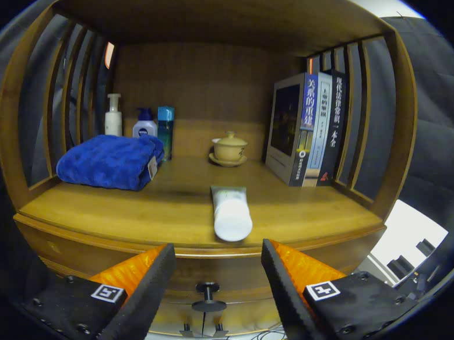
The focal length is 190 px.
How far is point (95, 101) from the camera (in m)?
0.37
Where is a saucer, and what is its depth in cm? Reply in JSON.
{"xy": [222, 163], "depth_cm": 45.5}
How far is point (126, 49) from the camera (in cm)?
40.6
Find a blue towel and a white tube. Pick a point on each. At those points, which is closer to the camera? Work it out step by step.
Blue towel: at (104, 163), depth ≈ 27.4 cm
White tube: at (233, 222), depth ≈ 18.3 cm
Depths: 18.3 < 27.4
Closer: white tube
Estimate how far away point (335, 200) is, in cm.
30.0
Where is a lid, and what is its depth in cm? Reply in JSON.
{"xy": [230, 141], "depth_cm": 44.4}
